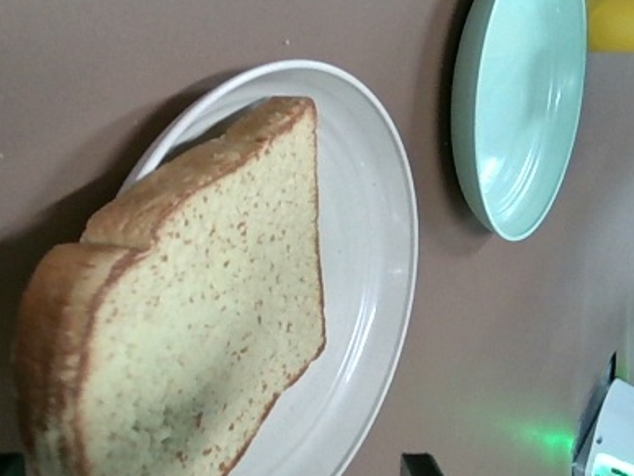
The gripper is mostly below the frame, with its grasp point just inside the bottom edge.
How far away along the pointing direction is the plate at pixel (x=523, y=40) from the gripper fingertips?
Around 29.1 cm to go.

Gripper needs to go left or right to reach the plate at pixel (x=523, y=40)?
For the plate at pixel (x=523, y=40), it's right.

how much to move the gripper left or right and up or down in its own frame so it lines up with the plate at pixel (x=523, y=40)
It's 19.7 cm to the right and 16.7 cm up in the gripper's frame.

